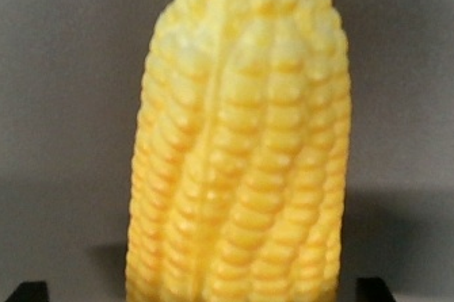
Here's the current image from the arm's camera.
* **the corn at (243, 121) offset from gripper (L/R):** Right: 11 millimeters.
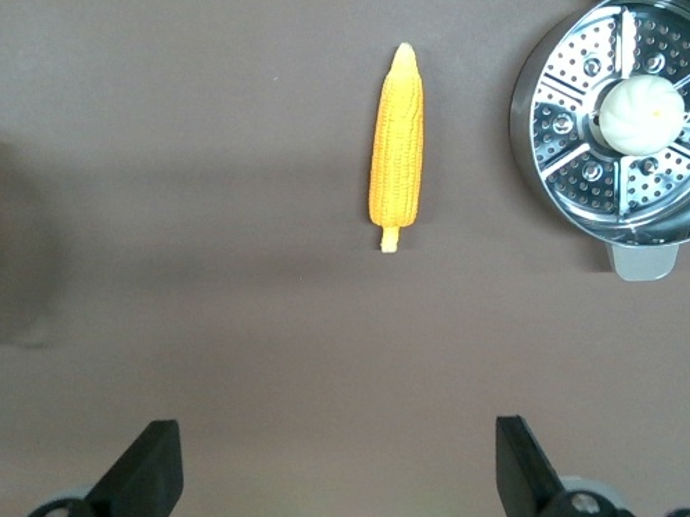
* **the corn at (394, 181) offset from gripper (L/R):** Right: 33 millimeters.
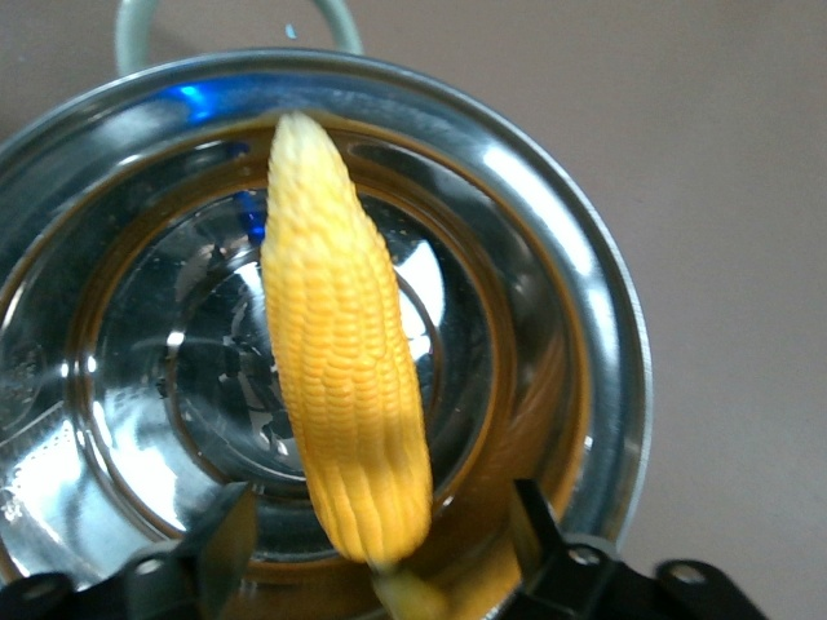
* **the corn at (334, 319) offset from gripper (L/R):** Left: 14 millimeters.
